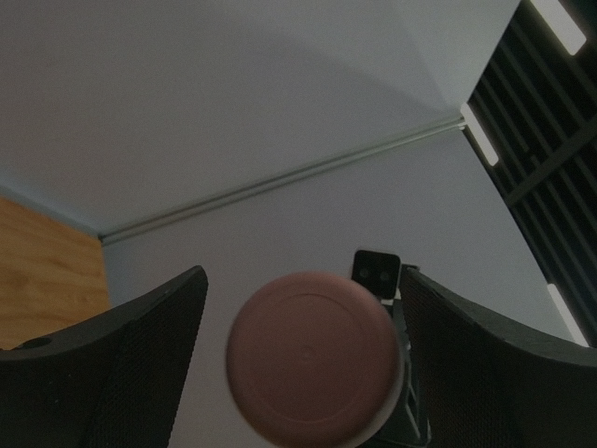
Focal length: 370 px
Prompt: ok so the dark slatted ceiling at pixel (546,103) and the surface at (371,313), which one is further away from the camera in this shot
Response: dark slatted ceiling at pixel (546,103)

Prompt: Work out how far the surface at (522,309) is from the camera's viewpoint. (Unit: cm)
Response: 78

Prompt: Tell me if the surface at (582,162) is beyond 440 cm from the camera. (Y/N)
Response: N

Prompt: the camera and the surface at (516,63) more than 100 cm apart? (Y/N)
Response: Y

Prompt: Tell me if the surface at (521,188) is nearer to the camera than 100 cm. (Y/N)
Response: N

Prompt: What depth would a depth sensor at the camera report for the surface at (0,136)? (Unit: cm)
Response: 51

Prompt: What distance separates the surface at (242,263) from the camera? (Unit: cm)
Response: 86

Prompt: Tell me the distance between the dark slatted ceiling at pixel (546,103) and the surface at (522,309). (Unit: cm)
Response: 174

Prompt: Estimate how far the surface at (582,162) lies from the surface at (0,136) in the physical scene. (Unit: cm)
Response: 236

